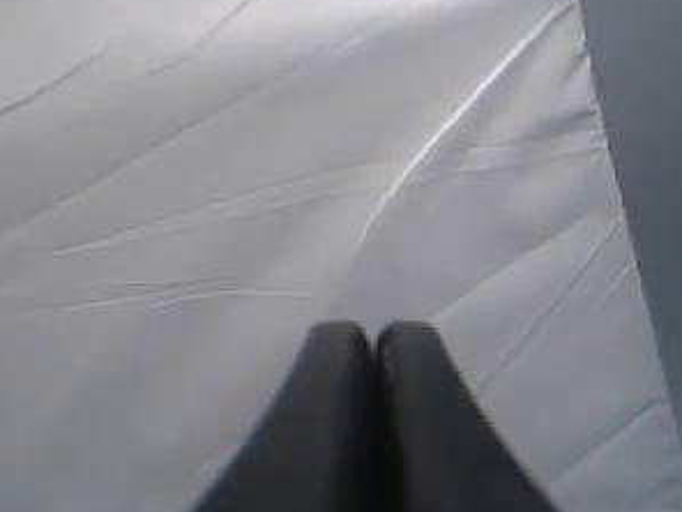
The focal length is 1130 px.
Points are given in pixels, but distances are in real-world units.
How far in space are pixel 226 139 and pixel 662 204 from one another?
442 mm

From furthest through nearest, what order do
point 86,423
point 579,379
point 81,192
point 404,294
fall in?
point 579,379 → point 404,294 → point 86,423 → point 81,192

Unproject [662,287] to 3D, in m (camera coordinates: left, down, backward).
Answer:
(-0.312, 0.029, -1.115)

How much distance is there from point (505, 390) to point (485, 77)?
30.0cm

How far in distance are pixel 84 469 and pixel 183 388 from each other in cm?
9.7

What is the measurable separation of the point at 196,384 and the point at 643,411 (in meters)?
0.454

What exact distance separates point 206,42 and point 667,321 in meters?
0.550

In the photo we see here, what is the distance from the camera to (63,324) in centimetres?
89.6

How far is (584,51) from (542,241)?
0.177 m

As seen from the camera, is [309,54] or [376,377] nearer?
[376,377]

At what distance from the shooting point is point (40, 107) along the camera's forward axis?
83.1cm

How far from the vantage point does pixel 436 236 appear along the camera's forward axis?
3.303 ft

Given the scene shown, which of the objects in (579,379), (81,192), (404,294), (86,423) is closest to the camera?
(81,192)

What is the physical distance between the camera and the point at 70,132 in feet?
2.779

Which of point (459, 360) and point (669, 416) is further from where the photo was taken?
point (669, 416)

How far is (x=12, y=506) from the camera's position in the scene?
0.932 m

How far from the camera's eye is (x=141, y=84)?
0.856m

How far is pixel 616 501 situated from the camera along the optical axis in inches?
45.61

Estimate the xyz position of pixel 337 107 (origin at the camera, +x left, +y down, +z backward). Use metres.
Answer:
(0.003, -0.122, -0.929)

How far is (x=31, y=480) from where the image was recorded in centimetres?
93.0

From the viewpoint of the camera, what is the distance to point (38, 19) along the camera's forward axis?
31.85 inches

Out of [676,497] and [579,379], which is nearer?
[579,379]

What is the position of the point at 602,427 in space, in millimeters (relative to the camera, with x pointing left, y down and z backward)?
(-253, 163, -1128)
